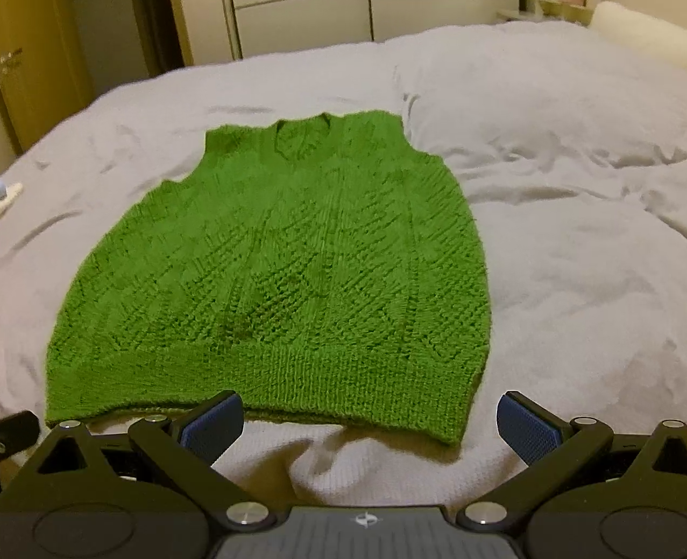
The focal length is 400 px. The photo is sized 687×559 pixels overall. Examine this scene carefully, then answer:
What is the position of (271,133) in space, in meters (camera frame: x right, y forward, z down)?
(-0.117, 0.609, -0.235)

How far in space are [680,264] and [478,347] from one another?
24.5 centimetres

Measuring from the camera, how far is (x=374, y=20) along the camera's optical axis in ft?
5.84

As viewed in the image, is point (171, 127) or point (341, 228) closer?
point (341, 228)

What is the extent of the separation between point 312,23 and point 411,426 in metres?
2.13

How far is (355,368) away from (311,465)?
0.229 ft

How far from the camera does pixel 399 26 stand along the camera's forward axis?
1789 millimetres

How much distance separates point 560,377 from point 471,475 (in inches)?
3.55

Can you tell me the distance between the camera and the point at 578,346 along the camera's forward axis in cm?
24.6

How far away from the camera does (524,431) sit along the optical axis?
10.5 centimetres

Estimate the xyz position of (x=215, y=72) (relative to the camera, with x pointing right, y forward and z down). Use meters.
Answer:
(-0.411, 1.105, -0.657)

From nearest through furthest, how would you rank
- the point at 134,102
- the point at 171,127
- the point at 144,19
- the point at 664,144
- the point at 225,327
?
1. the point at 225,327
2. the point at 664,144
3. the point at 171,127
4. the point at 134,102
5. the point at 144,19

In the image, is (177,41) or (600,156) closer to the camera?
(600,156)

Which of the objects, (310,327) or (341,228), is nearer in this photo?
(310,327)

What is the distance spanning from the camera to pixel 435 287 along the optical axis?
0.30 m

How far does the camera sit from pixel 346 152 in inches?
21.23

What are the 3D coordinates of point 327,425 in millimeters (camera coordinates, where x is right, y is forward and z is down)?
(-11, 241, 92)

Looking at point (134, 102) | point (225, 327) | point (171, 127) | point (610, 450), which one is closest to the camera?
point (610, 450)

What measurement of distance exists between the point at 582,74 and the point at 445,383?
0.64 m

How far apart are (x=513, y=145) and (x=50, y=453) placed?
0.56 metres

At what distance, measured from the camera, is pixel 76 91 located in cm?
170.5

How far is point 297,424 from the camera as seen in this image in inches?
9.63

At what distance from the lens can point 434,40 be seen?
91.8 centimetres
